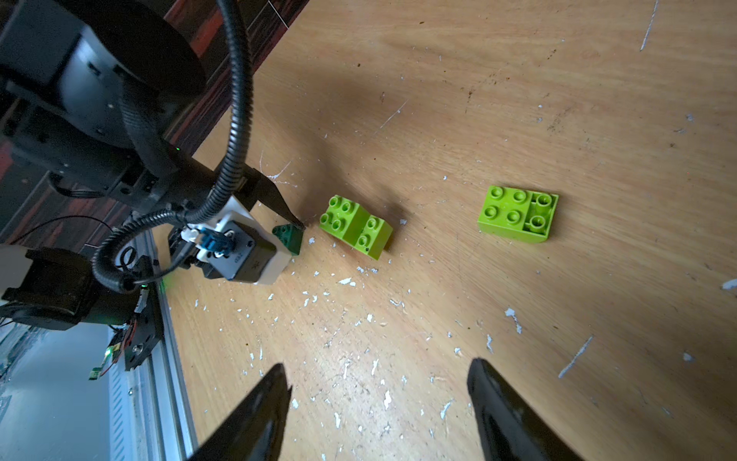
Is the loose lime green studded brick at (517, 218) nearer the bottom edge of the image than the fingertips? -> no
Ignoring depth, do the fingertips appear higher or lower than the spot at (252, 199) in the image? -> lower
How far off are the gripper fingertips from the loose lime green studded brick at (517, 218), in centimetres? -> approximately 15.2 cm
